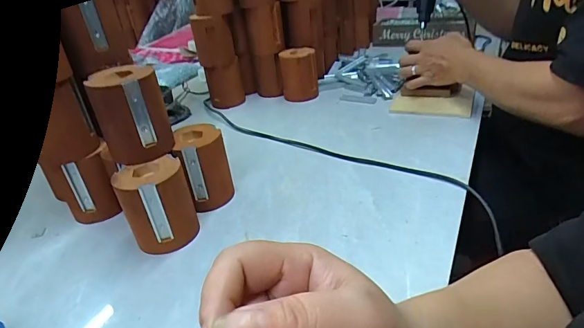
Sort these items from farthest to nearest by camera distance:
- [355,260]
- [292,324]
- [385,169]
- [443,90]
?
[443,90] → [385,169] → [355,260] → [292,324]

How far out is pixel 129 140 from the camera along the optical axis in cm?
46.4

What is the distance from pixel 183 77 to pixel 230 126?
0.393m

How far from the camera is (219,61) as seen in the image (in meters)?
0.816

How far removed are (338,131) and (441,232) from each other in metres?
0.303

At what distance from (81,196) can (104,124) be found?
140mm

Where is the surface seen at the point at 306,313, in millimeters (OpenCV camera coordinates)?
(5, 54, 141)

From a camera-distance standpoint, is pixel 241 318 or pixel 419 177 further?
pixel 419 177

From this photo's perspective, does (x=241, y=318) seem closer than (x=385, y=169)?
Yes

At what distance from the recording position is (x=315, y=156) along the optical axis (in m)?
0.642

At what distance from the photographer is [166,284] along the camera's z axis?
0.430 metres

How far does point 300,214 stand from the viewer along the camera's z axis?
1.684 feet

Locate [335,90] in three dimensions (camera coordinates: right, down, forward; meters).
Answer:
(0.100, -0.168, 0.886)

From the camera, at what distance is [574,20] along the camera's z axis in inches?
19.19

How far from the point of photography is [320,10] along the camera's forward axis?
0.871 meters

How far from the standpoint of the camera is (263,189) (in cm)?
57.5

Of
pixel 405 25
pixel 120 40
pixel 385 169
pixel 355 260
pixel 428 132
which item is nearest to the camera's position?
pixel 355 260

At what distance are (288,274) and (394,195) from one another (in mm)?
388

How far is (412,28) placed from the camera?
1.145 meters

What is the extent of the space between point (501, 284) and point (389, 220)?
0.241 meters

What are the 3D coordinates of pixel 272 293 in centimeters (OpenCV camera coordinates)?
(-0.8, 5.6, 16.9)

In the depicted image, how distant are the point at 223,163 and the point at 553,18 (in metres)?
0.539

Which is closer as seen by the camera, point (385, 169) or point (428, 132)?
point (385, 169)
